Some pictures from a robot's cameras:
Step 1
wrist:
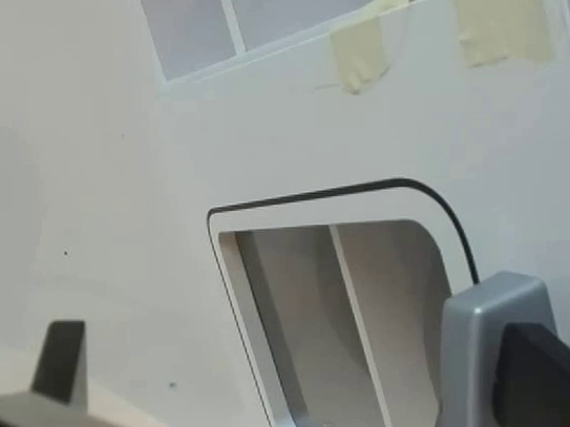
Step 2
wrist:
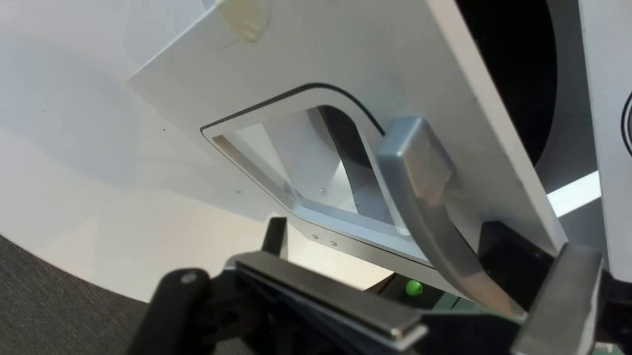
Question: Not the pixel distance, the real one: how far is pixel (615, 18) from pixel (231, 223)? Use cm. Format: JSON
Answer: {"value_cm": 39.3}

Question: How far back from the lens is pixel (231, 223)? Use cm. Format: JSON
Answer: {"value_cm": 44.0}

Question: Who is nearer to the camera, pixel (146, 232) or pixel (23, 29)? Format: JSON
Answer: {"value": "pixel (23, 29)"}

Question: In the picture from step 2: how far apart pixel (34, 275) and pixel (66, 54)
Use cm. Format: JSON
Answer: {"value_cm": 87.3}

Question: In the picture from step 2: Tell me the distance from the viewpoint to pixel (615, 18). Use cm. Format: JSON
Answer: {"value_cm": 12.2}

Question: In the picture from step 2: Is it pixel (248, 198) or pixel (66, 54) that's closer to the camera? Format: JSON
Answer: {"value": "pixel (66, 54)"}

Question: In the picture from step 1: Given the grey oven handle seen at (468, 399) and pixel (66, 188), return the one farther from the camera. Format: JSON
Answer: {"value": "pixel (66, 188)"}

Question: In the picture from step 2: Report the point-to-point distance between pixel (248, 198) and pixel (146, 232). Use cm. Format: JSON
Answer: {"value_cm": 12.0}

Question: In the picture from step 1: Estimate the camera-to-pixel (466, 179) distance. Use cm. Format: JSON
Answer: {"value_cm": 18.5}

